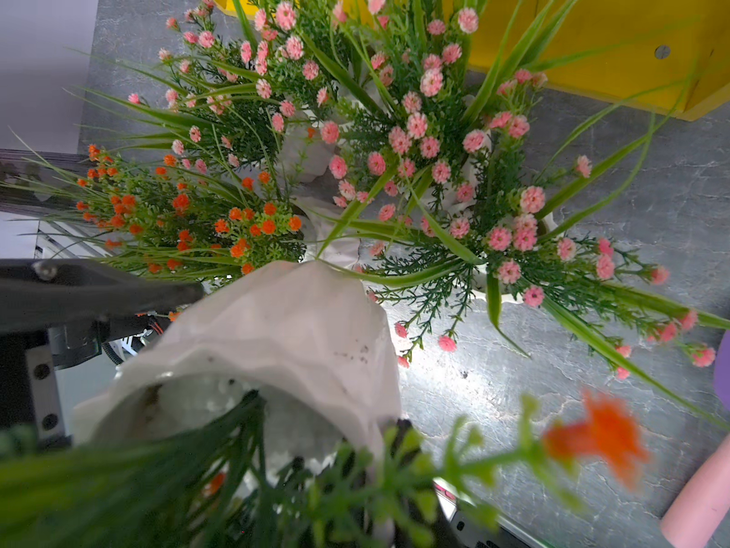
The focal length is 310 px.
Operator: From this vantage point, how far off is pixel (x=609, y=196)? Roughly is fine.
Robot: 25 centimetres
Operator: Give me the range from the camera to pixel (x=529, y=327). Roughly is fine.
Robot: 29 centimetres
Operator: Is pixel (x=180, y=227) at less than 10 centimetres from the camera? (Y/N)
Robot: N
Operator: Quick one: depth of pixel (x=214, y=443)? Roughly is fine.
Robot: 8 centimetres
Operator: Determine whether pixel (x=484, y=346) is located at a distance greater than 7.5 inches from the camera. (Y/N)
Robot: Y
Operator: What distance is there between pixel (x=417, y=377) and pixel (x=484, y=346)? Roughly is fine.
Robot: 8 centimetres
